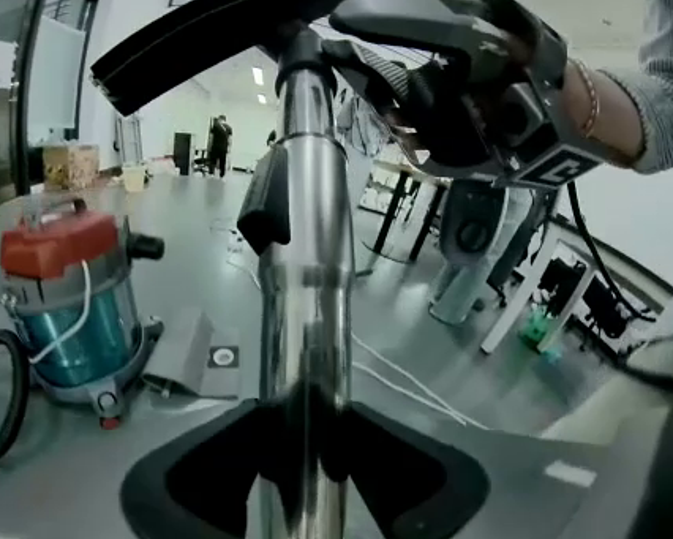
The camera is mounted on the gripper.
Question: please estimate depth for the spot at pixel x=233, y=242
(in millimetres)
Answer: 1485

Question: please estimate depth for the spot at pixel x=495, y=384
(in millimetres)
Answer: 927

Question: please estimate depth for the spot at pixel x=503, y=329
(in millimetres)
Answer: 1125

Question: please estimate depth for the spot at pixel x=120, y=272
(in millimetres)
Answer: 374

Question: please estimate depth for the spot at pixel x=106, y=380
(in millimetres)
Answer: 353

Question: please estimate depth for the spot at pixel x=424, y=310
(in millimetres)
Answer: 1403

